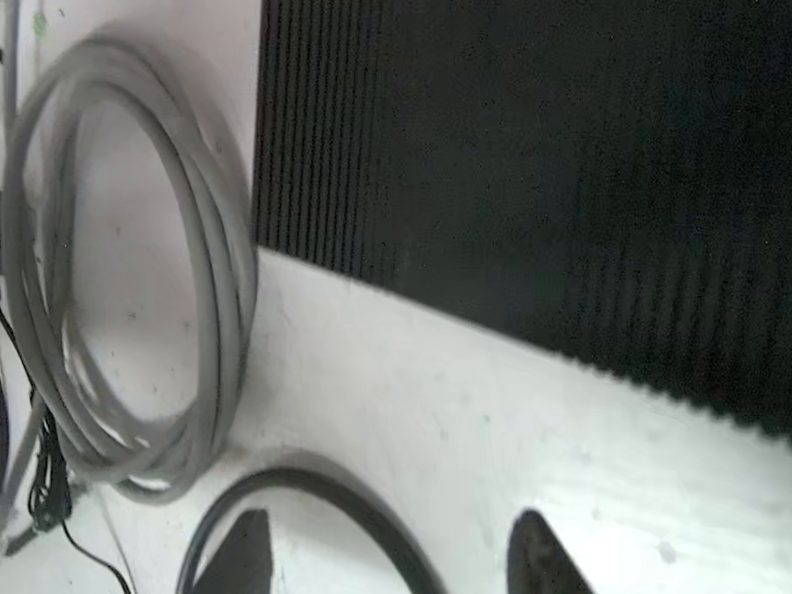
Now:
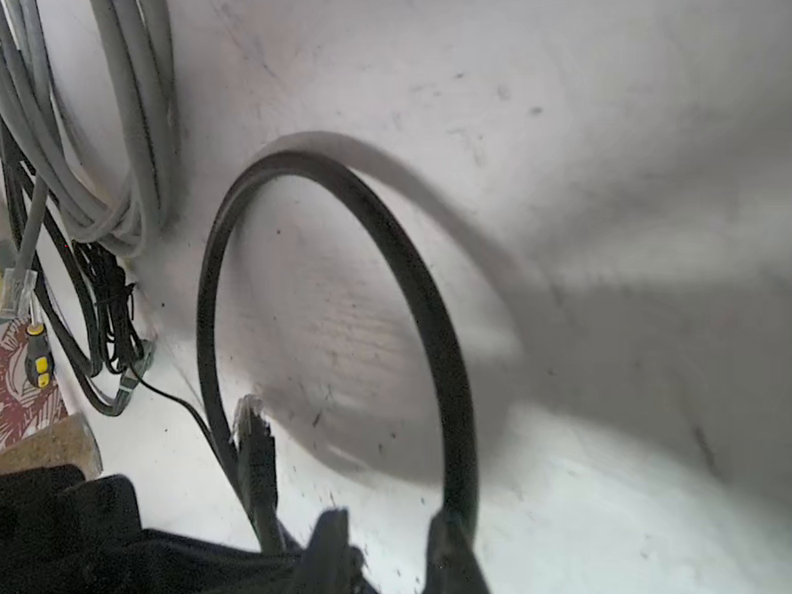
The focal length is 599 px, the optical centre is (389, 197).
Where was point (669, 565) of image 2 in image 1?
out of view
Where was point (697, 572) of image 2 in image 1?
out of view
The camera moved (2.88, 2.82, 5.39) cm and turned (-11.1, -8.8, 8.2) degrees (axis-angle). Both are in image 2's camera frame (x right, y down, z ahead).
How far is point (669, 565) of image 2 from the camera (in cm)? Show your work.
Match in image 1: out of view, so can't triangulate
Depth: about 9.8 cm
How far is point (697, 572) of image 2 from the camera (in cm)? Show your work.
Match in image 1: out of view, so can't triangulate
Depth: about 9.4 cm
